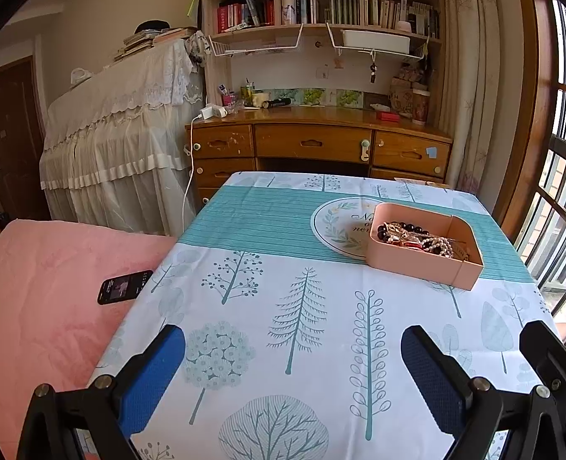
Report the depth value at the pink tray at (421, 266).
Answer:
319 millimetres
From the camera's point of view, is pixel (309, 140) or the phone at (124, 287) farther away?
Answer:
pixel (309, 140)
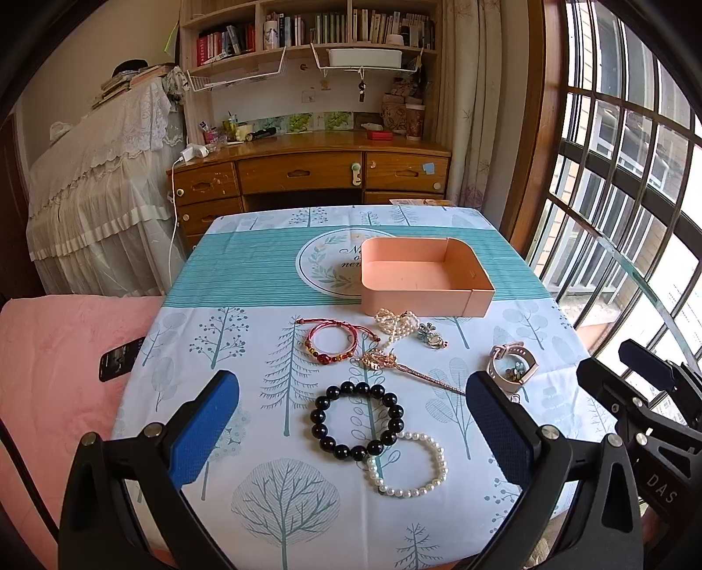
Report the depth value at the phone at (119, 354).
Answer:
443 millimetres
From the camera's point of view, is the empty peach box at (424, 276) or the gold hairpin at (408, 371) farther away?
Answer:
the empty peach box
